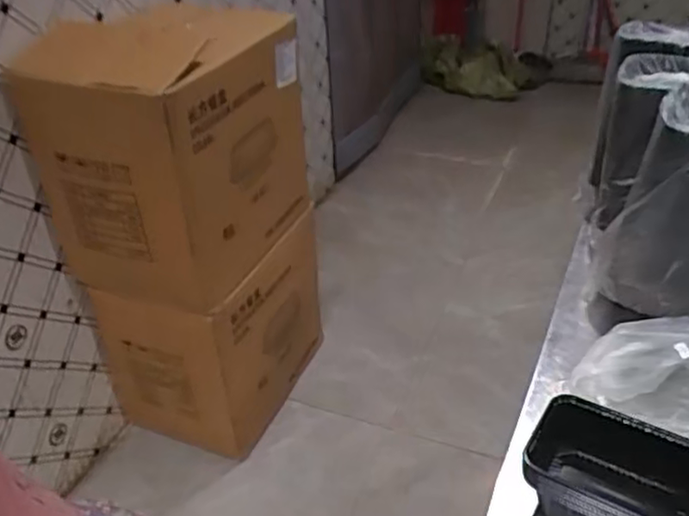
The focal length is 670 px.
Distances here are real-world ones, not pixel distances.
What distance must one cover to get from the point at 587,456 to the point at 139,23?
1132 millimetres

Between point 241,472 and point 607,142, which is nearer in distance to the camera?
point 607,142

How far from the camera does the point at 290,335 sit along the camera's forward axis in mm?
1767

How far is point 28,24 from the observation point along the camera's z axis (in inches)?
48.78

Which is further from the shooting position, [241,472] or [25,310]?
[241,472]

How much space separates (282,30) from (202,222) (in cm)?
44.0

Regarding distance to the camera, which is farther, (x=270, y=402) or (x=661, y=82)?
(x=270, y=402)

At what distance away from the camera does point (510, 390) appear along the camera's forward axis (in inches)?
76.04

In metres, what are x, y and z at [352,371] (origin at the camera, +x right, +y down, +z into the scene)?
(0.025, 0.341, 2.008)

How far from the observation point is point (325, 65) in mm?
2390

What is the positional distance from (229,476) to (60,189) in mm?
901

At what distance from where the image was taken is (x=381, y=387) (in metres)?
1.960

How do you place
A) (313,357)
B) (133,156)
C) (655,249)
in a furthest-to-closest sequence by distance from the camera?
(313,357), (133,156), (655,249)

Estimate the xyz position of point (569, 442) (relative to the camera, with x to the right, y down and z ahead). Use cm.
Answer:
(25.8, 21.2, 76.2)

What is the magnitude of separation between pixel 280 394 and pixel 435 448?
43.9cm

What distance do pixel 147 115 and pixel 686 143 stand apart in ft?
2.754

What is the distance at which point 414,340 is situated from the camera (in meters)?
2.083

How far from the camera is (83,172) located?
128.7 centimetres

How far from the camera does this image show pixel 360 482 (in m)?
1.733

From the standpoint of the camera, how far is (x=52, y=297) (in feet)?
4.999

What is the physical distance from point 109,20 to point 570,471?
1.198m

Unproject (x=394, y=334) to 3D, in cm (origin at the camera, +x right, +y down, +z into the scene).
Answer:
(16.0, 24.3, 212.1)

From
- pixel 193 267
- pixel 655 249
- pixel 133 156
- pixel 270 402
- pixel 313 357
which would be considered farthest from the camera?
pixel 313 357
